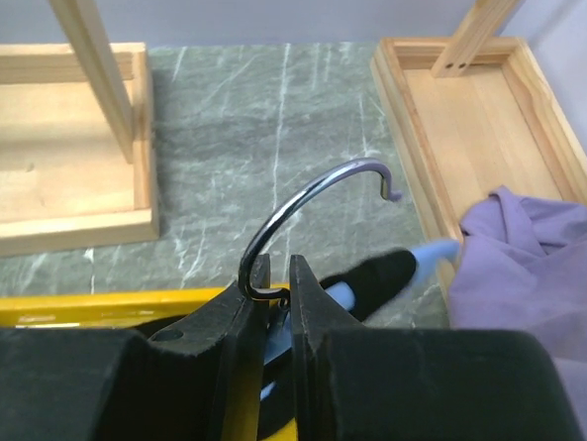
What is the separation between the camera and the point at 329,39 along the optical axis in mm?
582

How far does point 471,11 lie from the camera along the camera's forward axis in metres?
0.492

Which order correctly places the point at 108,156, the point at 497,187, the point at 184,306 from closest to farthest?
the point at 184,306 < the point at 108,156 < the point at 497,187

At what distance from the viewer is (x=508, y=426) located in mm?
29

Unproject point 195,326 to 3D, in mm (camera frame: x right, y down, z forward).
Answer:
(-20, 22, 79)

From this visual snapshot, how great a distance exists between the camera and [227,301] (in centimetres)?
9.7

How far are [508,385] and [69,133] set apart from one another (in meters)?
0.525

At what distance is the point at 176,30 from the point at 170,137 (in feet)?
0.514

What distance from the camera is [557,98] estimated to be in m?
0.557

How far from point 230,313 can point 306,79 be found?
512 mm

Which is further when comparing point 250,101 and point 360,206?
point 250,101

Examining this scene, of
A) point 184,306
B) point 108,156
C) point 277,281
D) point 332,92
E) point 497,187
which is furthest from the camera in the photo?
point 332,92

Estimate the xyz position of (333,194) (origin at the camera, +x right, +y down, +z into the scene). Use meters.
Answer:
(0.049, -0.032, 0.488)

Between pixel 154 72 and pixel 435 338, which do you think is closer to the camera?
pixel 435 338

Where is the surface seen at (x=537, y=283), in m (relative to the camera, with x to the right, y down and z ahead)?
(0.261, 0.068, 0.414)

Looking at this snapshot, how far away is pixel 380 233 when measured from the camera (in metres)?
0.478

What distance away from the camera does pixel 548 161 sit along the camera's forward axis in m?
0.550

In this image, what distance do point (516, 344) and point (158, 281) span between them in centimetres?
41.9

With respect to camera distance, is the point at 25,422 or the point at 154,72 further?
the point at 154,72

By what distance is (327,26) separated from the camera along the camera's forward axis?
1.832 feet

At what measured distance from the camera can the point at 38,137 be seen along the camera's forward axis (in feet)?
1.475

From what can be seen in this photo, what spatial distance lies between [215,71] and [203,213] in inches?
8.29

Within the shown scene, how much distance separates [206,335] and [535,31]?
0.699 m
